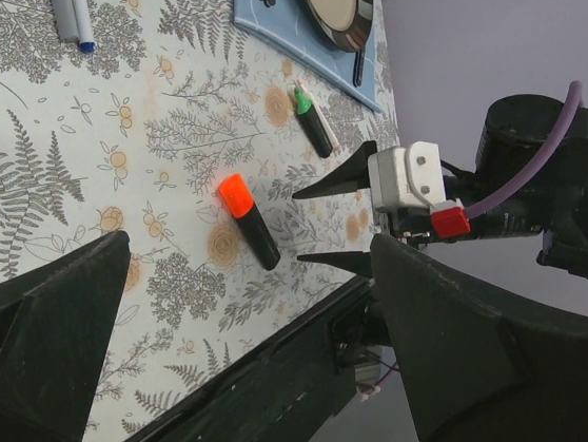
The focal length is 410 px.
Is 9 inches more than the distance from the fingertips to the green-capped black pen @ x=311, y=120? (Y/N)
N.
